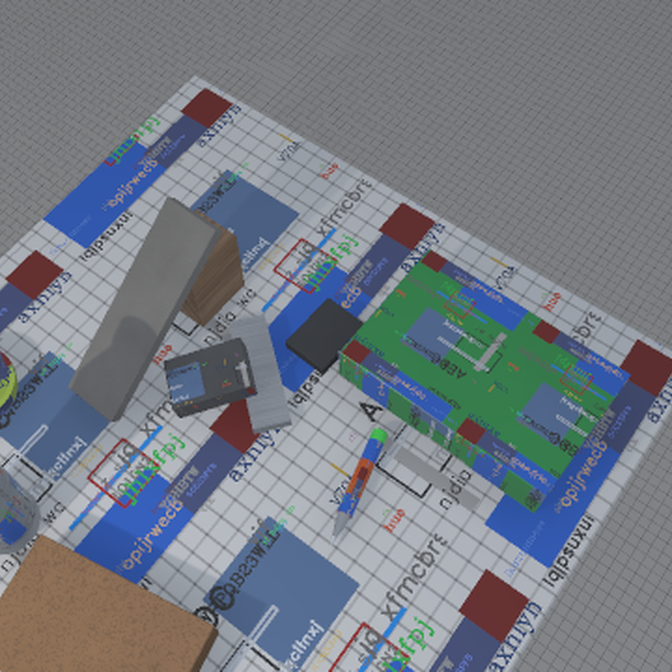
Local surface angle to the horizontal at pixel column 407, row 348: 0 deg
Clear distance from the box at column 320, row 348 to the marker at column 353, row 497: 3 inches
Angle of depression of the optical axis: 63 deg
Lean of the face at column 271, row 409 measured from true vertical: 90 deg
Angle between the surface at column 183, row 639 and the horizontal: 0 deg
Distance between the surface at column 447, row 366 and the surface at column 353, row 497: 5 inches
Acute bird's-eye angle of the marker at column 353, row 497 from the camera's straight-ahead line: 23 deg
